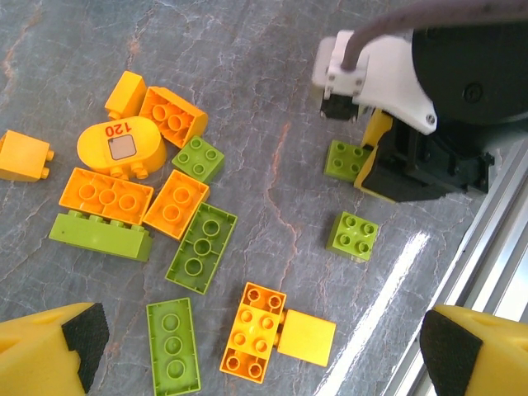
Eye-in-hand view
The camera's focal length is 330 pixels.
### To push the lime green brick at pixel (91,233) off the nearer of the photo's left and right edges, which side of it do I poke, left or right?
Right

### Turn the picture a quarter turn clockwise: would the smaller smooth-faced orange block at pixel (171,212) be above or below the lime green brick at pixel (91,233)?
Below

